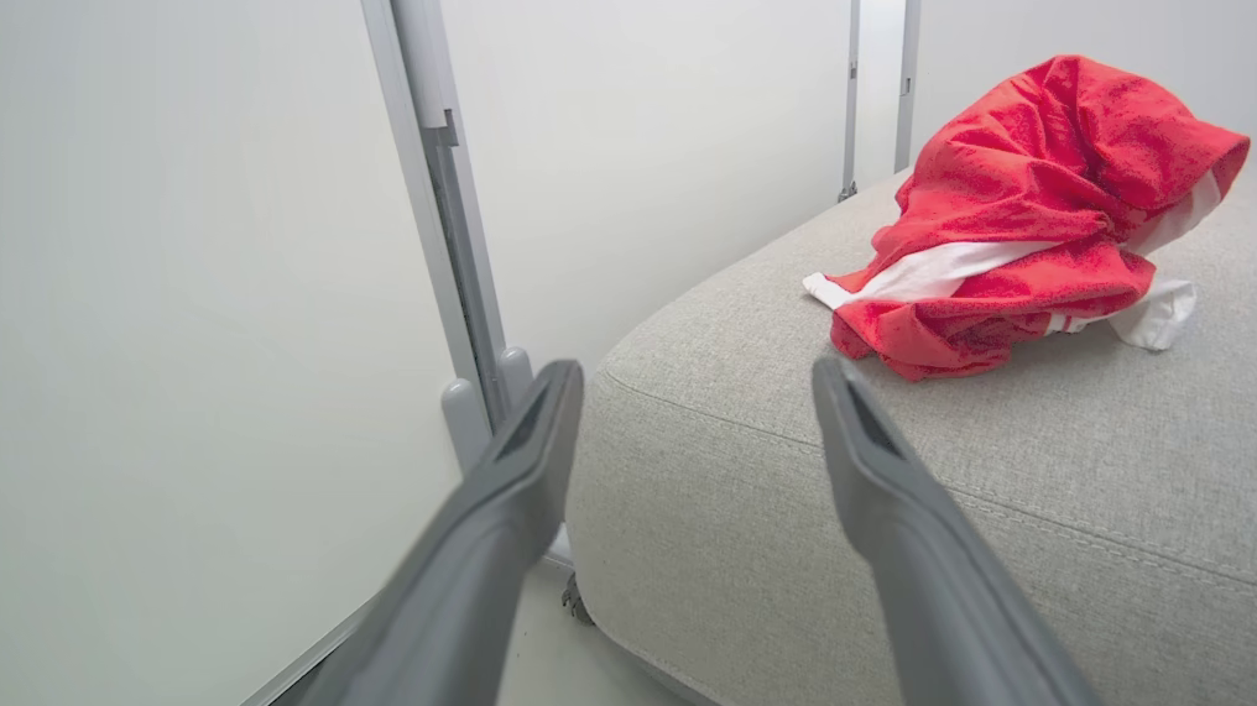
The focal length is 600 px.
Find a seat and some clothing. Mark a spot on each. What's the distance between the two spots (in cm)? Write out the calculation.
Seat: at (1221, 501), depth ≈ 25.6 cm
Clothing: at (1026, 214), depth ≈ 30.9 cm
Difference in the image plane ≈ 14.8 cm
Depth difference = 30.9 - 25.6 = 5.3 cm
Total distance = √(difference in the image plane² + depth difference²) = √(14.8² + 5.3²) = 15.7 cm
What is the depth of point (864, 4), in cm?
138.5
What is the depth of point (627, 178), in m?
0.808
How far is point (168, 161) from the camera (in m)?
0.385
